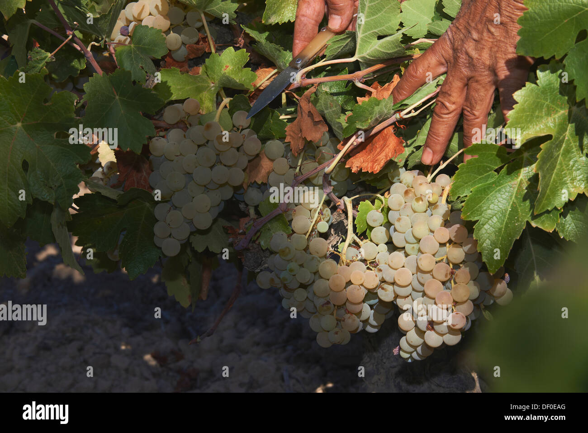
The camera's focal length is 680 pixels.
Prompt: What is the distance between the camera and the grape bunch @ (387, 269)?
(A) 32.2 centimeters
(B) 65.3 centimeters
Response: B

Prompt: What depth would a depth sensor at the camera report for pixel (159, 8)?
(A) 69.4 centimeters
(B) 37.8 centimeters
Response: A

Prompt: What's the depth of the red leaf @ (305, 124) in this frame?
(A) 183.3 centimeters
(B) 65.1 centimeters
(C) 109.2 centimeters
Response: B

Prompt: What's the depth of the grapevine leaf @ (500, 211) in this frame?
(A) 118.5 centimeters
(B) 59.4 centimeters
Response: B

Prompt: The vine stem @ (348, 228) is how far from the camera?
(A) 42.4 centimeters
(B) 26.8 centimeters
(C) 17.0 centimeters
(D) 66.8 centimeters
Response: D

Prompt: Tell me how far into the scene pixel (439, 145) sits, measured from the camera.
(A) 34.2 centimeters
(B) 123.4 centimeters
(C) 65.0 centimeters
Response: C

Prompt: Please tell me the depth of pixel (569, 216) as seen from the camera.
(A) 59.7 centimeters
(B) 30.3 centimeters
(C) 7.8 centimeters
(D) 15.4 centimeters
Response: A

